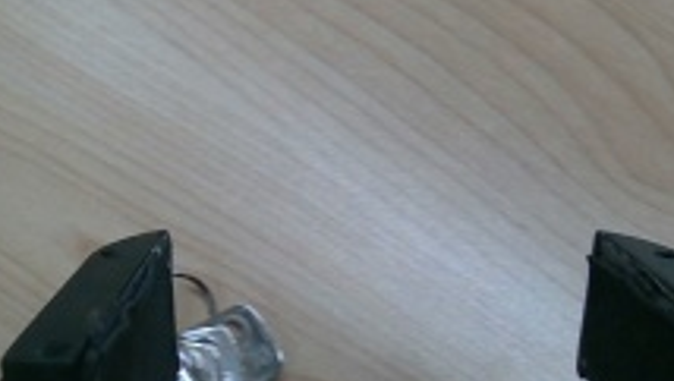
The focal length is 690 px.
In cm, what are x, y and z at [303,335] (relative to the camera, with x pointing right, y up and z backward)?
(-0.8, -3.4, -16.0)

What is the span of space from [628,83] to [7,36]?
16.4 cm

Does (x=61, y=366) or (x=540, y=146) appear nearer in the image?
(x=61, y=366)

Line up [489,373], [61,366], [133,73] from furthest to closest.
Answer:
[133,73]
[489,373]
[61,366]

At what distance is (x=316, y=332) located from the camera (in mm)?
160

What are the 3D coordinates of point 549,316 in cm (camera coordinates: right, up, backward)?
(5.1, -3.0, -16.4)

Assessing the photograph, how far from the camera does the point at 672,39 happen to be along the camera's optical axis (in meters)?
0.189

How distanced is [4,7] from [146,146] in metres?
0.057

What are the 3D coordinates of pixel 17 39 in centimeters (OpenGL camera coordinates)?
(-8.5, 4.0, -18.2)

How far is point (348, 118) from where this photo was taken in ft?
0.584

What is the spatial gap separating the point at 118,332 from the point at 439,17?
14.0 centimetres

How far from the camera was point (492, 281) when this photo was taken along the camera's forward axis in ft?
0.544

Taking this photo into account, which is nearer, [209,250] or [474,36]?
[209,250]

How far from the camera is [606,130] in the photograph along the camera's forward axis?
18.0 centimetres

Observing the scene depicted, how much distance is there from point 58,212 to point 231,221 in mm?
43

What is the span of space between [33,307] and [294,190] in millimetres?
69

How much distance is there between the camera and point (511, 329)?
16.2 cm

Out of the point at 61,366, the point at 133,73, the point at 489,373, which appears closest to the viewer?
the point at 61,366

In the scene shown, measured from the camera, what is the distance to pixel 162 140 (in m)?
0.174

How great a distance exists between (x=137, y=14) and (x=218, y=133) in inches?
1.64

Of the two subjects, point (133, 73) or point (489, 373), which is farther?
point (133, 73)

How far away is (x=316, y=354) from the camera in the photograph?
0.158 m

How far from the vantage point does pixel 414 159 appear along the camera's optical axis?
175mm
